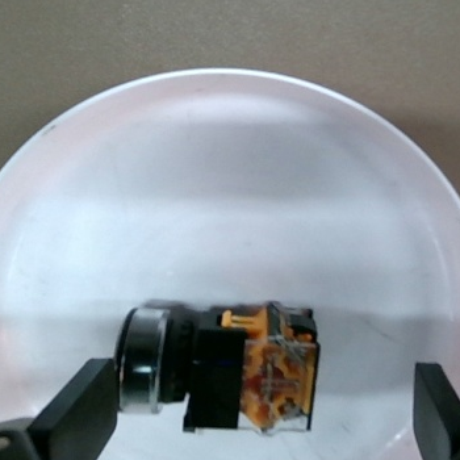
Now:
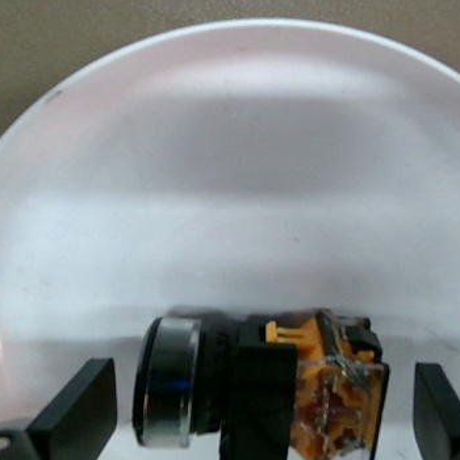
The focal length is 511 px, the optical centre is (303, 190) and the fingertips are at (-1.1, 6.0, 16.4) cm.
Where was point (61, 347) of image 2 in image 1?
[55, 335]
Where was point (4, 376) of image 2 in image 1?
[8, 361]
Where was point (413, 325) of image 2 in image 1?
[349, 314]
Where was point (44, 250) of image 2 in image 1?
[41, 254]
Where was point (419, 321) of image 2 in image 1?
[354, 311]
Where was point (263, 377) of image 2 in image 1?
[218, 355]
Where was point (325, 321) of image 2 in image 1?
[273, 311]
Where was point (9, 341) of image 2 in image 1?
[12, 330]
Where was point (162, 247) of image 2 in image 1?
[138, 250]
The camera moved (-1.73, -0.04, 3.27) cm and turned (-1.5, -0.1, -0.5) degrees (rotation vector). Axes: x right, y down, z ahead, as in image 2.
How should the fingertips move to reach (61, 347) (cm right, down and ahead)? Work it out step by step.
Same point in image 1: (55, 335)
Lens distortion: small
Corrected for the turn = (55, 335) rotated by (1.5, 0.1, 0.5) degrees = (57, 318)
Shift in y = 318 − 347 = -29 px
Pixels from centre = 318 − 190 = 128 px
Depth = (focal length × move down − pixels from centre × move ahead) ÷ shift = (511 × (-0.04) − 128 × 3.27) ÷ (-29) = (-20.44 − 418.56) ÷ (-29) = -439 ÷ (-29) = 15.1 cm
Right of the camera = (x − centre x) × depth ÷ focal length = (61 − 303) × 15.1 ÷ 511 = -7.2 cm
Down from the camera = (y − centre y) × depth ÷ focal length = (347 − 190) × 15.1 ÷ 511 = 4.6 cm
Offset = (right, down, depth) − fingertips = (-7.2, 4.6, 15.1) − (-1.1, 6.0, 16.4) = (-6.1, -1.4, -1.3) cm
Between the fingers? no
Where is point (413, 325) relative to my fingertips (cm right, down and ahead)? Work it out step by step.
Same point in image 1: (349, 314)
Lens distortion: small
Corrected for the turn = (349, 314) rotated by (1.5, 0.1, 0.5) degrees = (349, 300)
Shift in x = 349 − 413 = -64 px
Pixels from centre = 349 − 303 = 46 px
Depth = (focal length × move right − pixels from centre × move ahead) ÷ shift = (511 × (-1.73) − 46 × 3.27) ÷ (-64) = (-884.03 − 150.42) ÷ (-64) = -1034.45 ÷ (-64) = 16.2 cm
Right of the camera = (x − centre x) × depth ÷ focal length = (413 − 303) × 16.2 ÷ 511 = 3.5 cm
Down from the camera = (y − centre y) × depth ÷ focal length = (325 − 190) × 16.2 ÷ 511 = 4.3 cm
Offset = (right, down, depth) − fingertips = (3.5, 4.3, 16.2) − (-1.1, 6.0, 16.4) = (4.6, -1.7, -0.2) cm
Between the fingers? maybe
